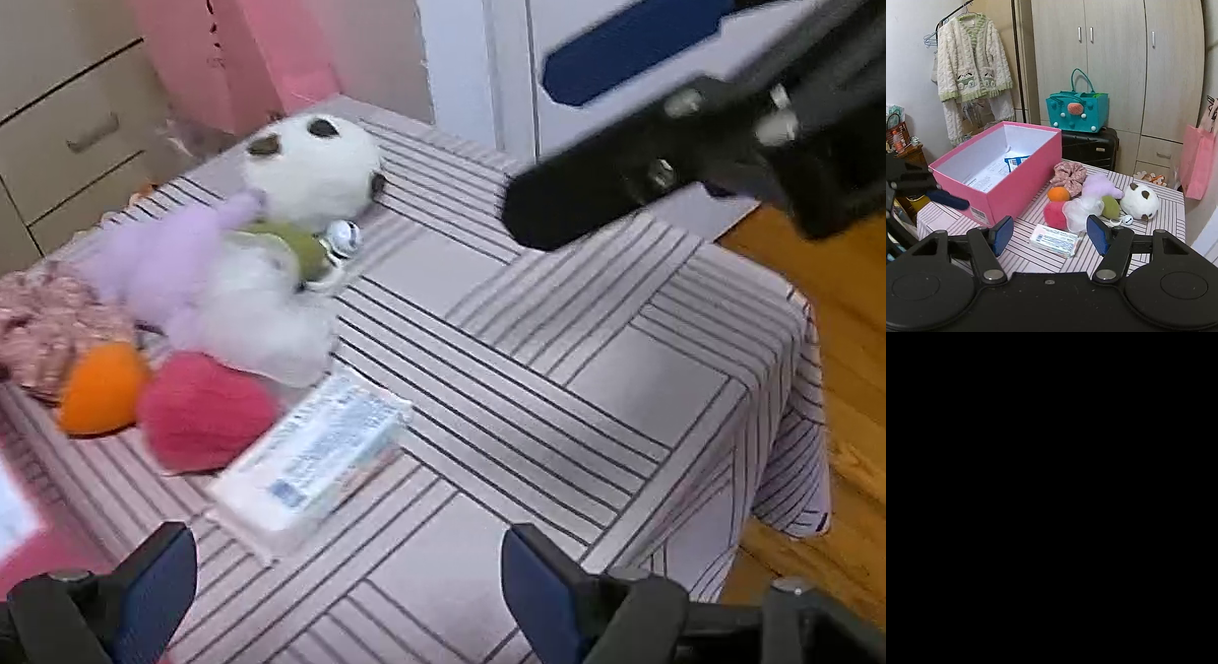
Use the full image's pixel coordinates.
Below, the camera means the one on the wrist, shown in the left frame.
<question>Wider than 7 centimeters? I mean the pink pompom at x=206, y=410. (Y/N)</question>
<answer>N</answer>
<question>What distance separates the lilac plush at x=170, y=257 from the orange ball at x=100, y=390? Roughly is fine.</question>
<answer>approx 9 centimeters</answer>
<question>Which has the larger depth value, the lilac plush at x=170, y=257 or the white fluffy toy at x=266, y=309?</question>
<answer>The farther one is the lilac plush.</answer>
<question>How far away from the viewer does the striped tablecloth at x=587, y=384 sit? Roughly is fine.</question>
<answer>About 33 centimeters.</answer>
